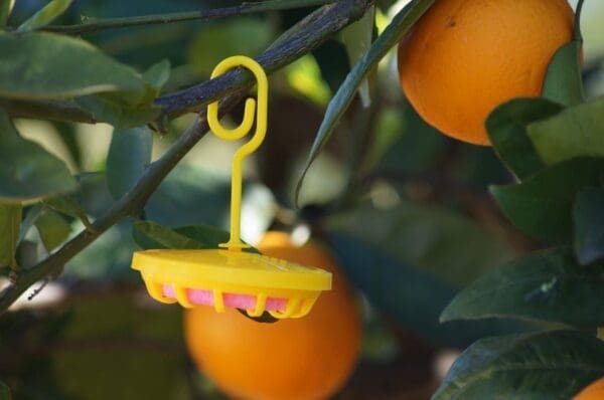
Does a 1.6 inches opening suffice to grasp the hook loop across its width? Write 1 for yes and 0 for no.

1

I'm curious how long the hook loop is. Give it in inches. A rough figure will do.

2 inches.

width check, the yellow plastic trap vs 3.7 inches: is it wider
Write 1 for yes and 0 for no.

0

Where along the depth axis is the pink insert, counting from the camera? Give it in inches. A rough figure will do.

22 inches.

